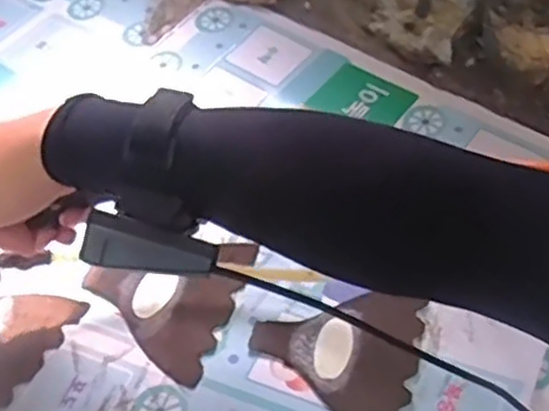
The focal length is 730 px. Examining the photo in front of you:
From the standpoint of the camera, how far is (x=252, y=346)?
534mm

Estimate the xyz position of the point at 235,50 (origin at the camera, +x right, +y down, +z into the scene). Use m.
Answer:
(-0.034, -0.146, 0.734)

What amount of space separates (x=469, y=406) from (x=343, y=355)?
9.6cm

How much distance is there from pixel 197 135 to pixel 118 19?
1.455 feet

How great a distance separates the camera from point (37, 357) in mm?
558

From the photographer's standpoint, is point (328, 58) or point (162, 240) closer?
point (162, 240)

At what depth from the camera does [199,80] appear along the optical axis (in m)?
0.727

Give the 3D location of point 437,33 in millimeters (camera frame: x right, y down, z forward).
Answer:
(154, -160, 695)

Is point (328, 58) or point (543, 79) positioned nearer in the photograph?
point (543, 79)

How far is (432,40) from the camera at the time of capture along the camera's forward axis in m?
0.692

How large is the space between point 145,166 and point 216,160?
37 millimetres

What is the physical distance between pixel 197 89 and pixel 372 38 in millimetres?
174

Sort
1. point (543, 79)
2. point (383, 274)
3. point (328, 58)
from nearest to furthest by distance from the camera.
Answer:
point (383, 274), point (543, 79), point (328, 58)

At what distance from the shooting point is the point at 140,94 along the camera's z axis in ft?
2.407

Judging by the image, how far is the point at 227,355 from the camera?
0.534 meters

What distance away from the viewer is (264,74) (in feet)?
2.351

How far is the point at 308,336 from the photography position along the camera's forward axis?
1.745ft

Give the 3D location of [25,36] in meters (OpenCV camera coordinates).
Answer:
(-0.245, -0.165, 0.795)

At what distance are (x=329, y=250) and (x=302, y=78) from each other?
354 mm

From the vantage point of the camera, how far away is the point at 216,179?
0.390 meters

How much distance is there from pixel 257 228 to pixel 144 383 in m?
0.198

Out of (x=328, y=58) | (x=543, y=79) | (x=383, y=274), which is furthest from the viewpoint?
(x=328, y=58)
